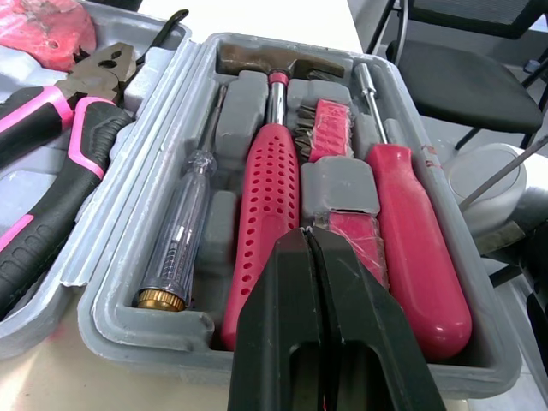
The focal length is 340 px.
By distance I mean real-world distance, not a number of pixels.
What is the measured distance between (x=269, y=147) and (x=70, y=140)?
73 millimetres

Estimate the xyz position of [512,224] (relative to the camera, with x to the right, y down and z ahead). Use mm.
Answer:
(170, 13, 243)

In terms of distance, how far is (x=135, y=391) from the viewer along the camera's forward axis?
8.6cm

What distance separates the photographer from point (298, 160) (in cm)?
14.2

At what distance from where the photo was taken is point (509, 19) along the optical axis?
1.018 meters

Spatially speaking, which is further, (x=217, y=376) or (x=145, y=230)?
(x=145, y=230)

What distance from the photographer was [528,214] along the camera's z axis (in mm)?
240

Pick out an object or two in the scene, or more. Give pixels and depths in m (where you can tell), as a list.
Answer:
- clear screwdriver (181, 236)
- red-handled hammer (271, 192): 0.119 m
- red screwdriver (410, 231): 0.116 m

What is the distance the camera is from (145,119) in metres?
0.135

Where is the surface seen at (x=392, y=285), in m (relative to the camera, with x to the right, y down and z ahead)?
(0.037, 0.025, 0.108)

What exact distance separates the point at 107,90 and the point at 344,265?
131 mm

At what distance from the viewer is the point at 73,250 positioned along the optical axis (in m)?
0.093

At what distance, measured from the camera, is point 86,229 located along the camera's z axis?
9.8 centimetres

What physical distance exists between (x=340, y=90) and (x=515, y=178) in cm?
15.9

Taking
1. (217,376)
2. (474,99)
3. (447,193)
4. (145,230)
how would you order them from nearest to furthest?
(217,376), (145,230), (447,193), (474,99)

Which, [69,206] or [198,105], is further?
[198,105]

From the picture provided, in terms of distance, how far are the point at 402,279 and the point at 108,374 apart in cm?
8.8

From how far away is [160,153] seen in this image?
12.5 centimetres
